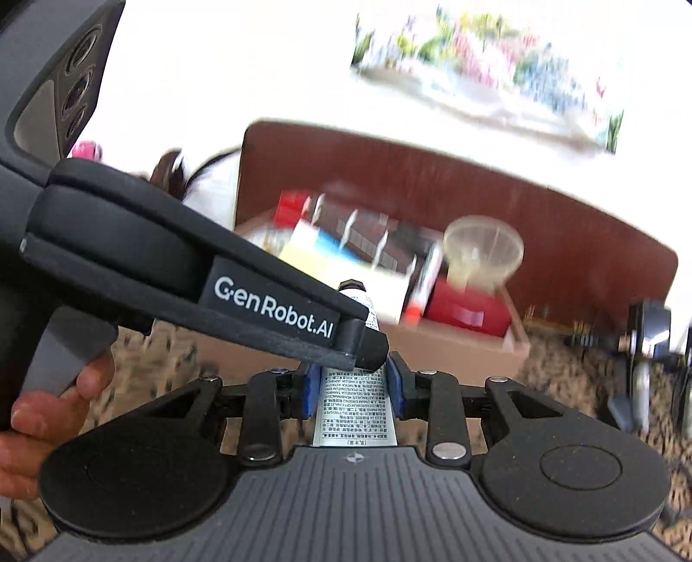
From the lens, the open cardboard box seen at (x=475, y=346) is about 0.237 metres away.
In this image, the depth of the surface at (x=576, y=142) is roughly 0.403 metres.
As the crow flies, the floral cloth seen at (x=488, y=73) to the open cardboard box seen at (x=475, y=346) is 0.390 metres.
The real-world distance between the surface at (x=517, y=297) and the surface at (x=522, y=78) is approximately 0.358 metres.
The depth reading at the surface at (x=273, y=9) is 0.409 metres.
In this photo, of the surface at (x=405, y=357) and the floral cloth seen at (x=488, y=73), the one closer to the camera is the surface at (x=405, y=357).
